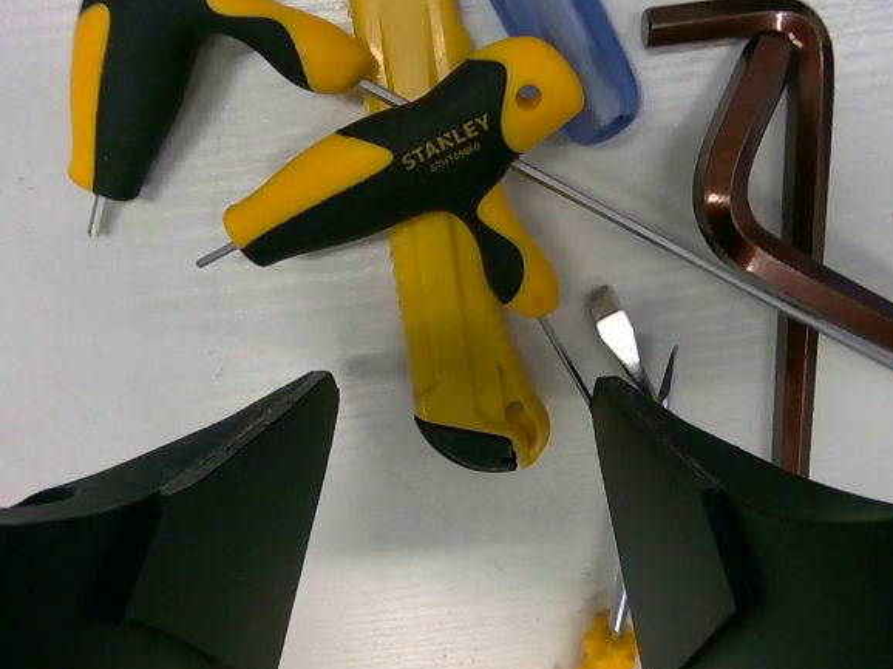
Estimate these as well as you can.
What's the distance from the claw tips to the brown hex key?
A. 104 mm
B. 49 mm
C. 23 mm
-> A
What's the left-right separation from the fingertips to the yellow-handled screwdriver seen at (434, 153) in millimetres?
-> Left by 5 mm.
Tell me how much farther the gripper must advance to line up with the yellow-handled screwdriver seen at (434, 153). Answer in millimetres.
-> 18 mm.
